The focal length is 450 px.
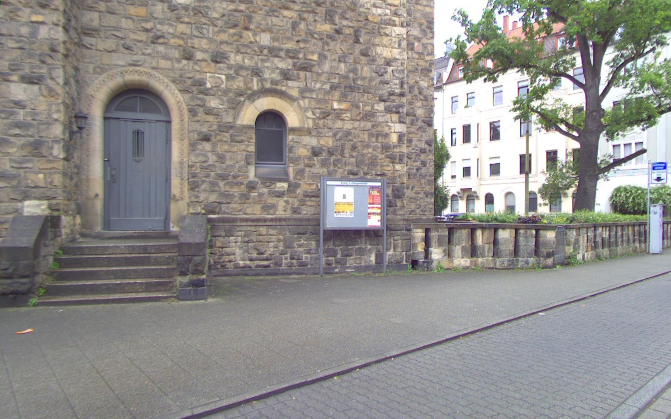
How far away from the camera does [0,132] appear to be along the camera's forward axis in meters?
7.30

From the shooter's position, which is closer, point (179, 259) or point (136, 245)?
point (179, 259)

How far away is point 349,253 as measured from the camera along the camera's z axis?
32.0 ft

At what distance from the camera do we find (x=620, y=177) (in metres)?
37.6

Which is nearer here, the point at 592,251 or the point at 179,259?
the point at 179,259

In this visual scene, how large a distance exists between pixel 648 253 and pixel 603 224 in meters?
3.08

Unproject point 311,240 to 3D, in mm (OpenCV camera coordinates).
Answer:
(-494, 634, 9575)

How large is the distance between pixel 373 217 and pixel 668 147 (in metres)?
36.2

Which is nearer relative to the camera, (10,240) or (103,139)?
(10,240)

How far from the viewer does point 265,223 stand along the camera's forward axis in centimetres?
933

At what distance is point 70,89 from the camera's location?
8.03 m

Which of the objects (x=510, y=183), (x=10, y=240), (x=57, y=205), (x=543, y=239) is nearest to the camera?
(x=10, y=240)

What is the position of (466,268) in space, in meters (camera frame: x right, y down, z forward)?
(3.10, 1.33, 10.55)

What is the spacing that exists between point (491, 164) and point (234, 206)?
4517cm

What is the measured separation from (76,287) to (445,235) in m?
7.35

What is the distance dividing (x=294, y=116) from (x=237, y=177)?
5.65 feet

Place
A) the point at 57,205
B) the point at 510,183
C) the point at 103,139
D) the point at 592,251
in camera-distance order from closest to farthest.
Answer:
the point at 57,205 < the point at 103,139 < the point at 592,251 < the point at 510,183

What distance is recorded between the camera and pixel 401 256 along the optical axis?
10086 millimetres

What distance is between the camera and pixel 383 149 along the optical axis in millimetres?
10117

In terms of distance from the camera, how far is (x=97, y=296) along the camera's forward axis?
6.67 metres

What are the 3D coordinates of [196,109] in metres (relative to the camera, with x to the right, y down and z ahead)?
(-2.75, -1.91, 9.06)

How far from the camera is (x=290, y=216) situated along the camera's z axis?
949 centimetres

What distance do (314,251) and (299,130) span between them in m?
2.49
